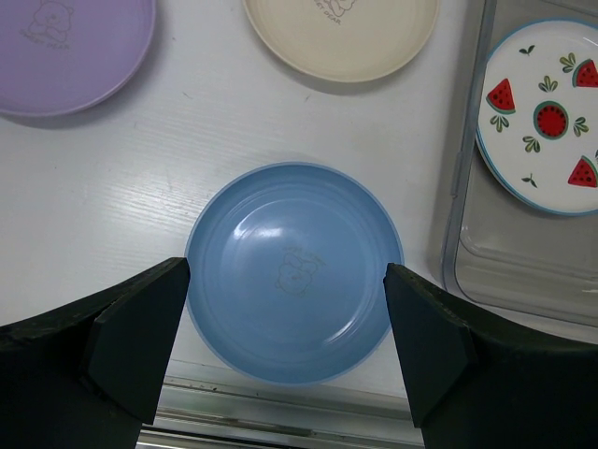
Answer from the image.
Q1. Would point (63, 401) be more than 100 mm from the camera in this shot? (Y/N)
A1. N

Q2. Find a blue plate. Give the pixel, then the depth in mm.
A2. (294, 271), 346 mm

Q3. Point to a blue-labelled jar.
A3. I don't see any blue-labelled jar in this image.

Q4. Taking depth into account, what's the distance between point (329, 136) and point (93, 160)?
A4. It comes to 222 mm.

